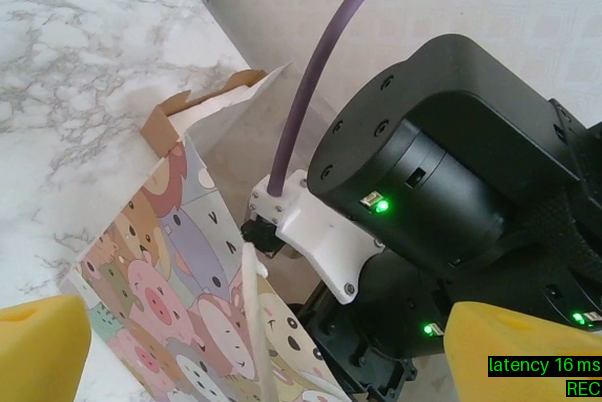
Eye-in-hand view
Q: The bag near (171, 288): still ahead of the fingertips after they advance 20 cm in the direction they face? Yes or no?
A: No.
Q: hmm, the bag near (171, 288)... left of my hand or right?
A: Left.
